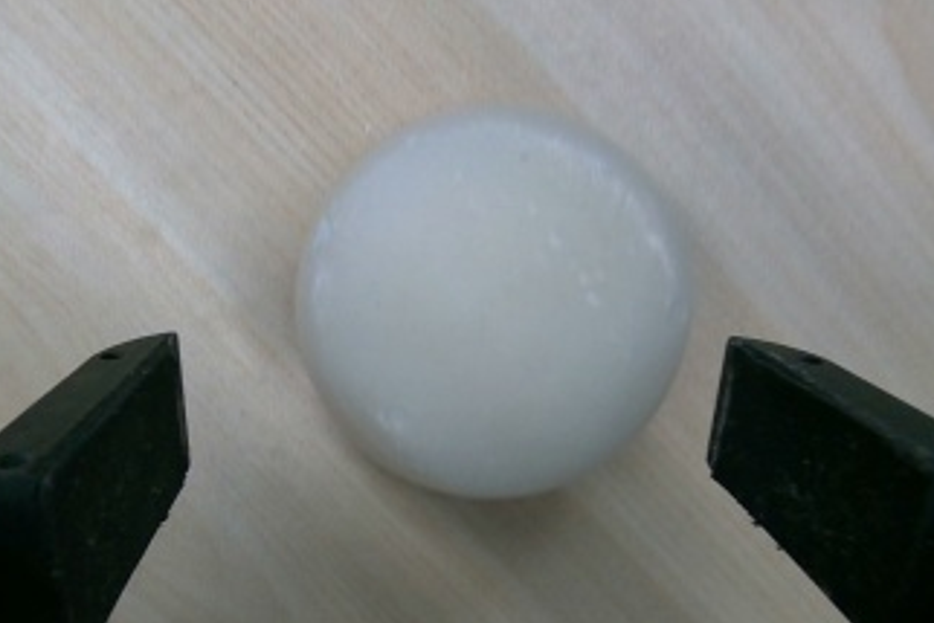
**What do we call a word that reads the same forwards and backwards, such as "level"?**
It is called a palindrome.

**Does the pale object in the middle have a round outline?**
Yes, its outline is round.

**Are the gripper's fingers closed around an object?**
No, the fingers are open and are not touching the object between them.

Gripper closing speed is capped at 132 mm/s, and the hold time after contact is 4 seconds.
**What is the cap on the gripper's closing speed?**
132 mm/s

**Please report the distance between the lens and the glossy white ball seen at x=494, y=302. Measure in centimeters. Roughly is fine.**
10 cm

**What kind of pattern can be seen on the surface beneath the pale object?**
It has light, wood-like grain streaks running diagonally.

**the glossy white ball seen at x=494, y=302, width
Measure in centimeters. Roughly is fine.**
6 cm

